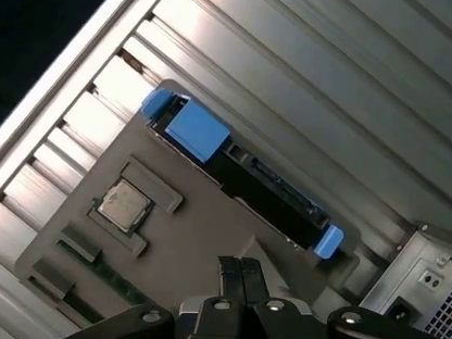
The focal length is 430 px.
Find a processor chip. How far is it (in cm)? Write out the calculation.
Pixel: (124, 204)
Opposite edges: (107, 192), (141, 220)
Span in the image = √((141 − 107)² + (220 − 192)²) = 44 px
Real span ≈ 3.5 cm
Distance = focal length × real span ÷ span in the image = 430 × 3.5 ÷ 44 = 34.2 cm
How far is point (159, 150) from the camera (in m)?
0.361
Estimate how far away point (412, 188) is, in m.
0.376
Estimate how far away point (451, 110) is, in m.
0.380
